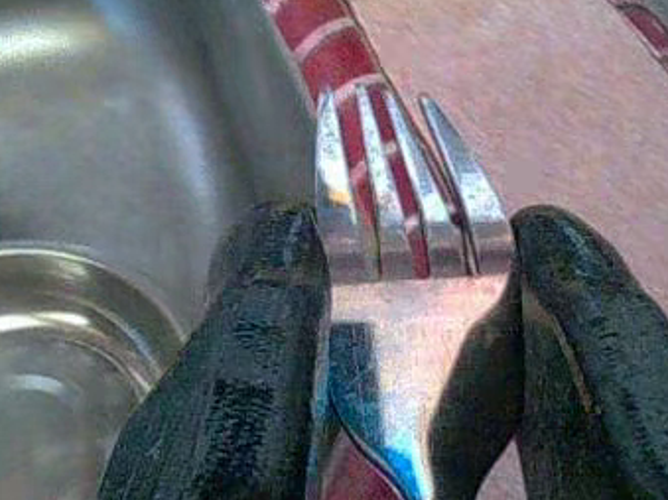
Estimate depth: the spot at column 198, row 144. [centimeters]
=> About 33.8 centimeters.
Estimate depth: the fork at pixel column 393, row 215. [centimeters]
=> About 9.9 centimeters.
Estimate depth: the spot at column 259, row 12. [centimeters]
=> About 20.6 centimeters.
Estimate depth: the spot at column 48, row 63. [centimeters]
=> About 36.8 centimeters.
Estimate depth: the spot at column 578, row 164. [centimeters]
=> About 16.1 centimeters.
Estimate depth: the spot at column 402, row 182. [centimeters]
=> About 10.5 centimeters.
